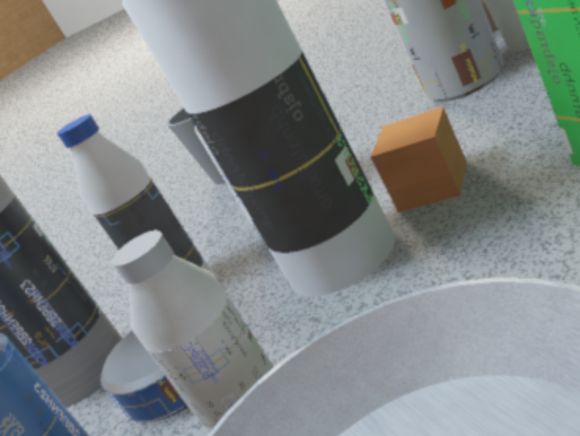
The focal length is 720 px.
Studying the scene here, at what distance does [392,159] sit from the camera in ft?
1.782

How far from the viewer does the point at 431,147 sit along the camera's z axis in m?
0.527

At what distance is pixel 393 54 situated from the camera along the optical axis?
940 mm

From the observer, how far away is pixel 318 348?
1.284 feet

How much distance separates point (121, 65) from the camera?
214.3 cm

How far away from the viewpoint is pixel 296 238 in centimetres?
49.7

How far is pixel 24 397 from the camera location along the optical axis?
367 millimetres
